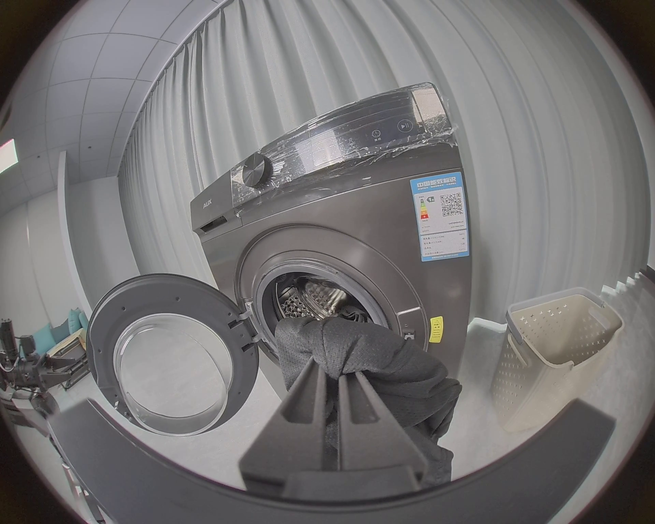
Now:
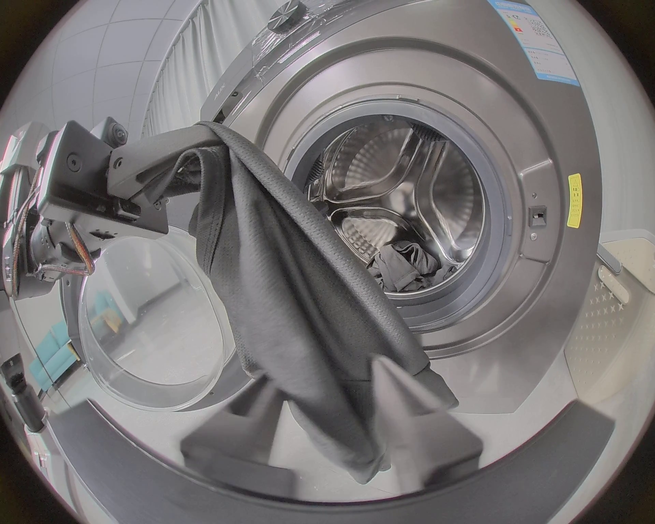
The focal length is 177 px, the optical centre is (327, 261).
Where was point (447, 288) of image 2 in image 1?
hidden
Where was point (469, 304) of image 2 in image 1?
hidden
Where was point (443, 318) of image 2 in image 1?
hidden
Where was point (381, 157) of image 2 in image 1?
hidden
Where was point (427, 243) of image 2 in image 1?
hidden
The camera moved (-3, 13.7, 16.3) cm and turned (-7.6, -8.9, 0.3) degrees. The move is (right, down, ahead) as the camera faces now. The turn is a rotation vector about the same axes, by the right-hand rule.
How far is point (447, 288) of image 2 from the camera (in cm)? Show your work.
Match in image 1: hidden, so can't triangulate
Depth by eye ~ 25.3 cm
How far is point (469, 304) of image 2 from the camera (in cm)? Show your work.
Match in image 1: hidden, so can't triangulate
Depth by eye ~ 18.7 cm
